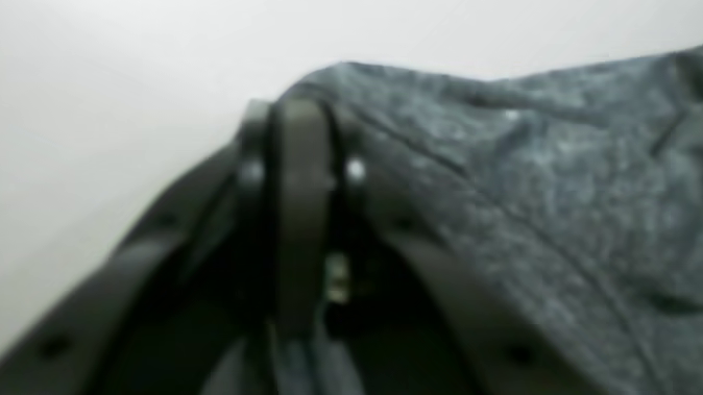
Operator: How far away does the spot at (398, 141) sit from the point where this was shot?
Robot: Maybe 14.0 centimetres.
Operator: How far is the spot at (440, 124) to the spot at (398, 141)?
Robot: ~1.3 centimetres
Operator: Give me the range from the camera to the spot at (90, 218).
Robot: Roughly 12.4 centimetres from the viewpoint.
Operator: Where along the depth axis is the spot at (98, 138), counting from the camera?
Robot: Estimated at 12.4 centimetres.
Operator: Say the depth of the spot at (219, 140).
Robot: That's 13.4 centimetres.
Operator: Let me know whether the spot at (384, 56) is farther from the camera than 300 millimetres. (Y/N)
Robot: N
